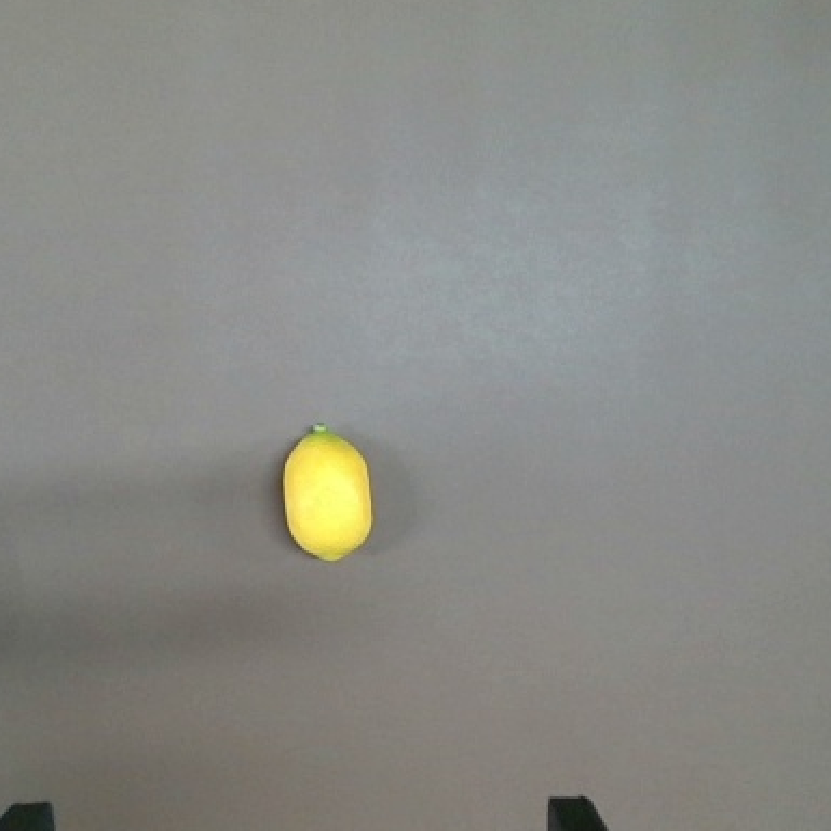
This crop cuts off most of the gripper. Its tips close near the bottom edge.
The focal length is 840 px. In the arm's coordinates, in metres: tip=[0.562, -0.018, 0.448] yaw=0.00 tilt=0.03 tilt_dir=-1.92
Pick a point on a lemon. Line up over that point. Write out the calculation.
Lemon: at (327, 493)
Spot straight below the gripper: (343, 509)
Offset right in the image ≈ -0.010 m
Offset up in the image ≈ 0.011 m
Image right, in the arm's axes = (cos(yaw), sin(yaw)) = (cos(0.00), sin(0.00)) = (1.000, 0.000)
Image up, in the arm's axes = (-sin(yaw), cos(yaw)) = (0.000, 1.000)
Move = offset right * image right + offset up * image up = -0.010 * (1.000, 0.000) + 0.011 * (0.000, 1.000) = (-0.010, 0.011) m
New position = tip + move = (0.562, -0.018) + (-0.010, 0.011) = (0.552, -0.007) m
Length of the move = sqrt((-0.010)^2 + 0.011^2) = 0.015 m
Already lined up (within 0.02 m)? 0.015 < 0.02, so yes
